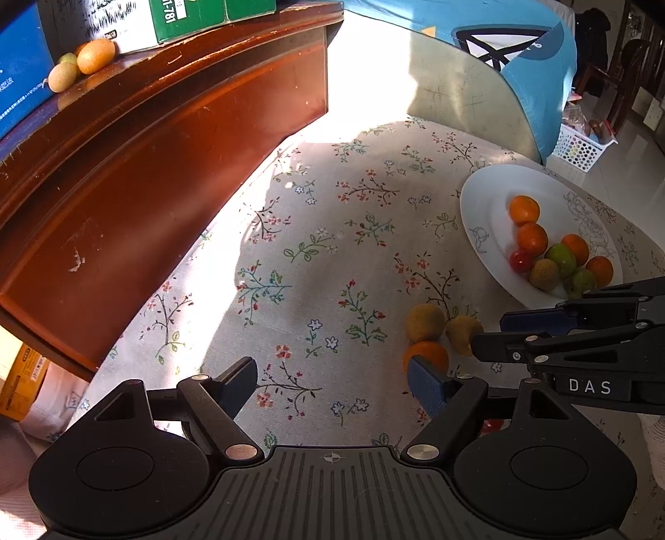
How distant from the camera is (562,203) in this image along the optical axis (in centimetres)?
27.7

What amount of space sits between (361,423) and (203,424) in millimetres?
133

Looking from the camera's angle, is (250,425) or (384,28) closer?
(250,425)

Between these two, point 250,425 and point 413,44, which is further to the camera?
point 413,44

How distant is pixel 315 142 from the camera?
33.3 centimetres

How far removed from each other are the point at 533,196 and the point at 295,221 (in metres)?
0.263

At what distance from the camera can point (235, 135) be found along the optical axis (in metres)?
0.260

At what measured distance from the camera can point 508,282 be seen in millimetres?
221

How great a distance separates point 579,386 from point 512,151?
0.343m

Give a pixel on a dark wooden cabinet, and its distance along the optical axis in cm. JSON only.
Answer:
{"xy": [145, 175], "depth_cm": 18.9}

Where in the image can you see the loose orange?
(428,354)

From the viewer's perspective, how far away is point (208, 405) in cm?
8.0

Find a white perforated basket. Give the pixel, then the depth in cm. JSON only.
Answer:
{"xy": [582, 145], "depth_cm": 81.8}

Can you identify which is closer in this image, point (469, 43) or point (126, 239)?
point (126, 239)

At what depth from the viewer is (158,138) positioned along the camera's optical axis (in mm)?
183

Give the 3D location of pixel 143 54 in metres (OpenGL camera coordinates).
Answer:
(-0.128, 0.156, -0.134)

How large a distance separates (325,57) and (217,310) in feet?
1.144

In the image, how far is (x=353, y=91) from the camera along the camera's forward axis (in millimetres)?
374

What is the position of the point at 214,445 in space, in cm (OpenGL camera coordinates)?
(-2.8, -3.7, -6.2)

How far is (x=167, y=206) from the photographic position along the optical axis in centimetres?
22.4
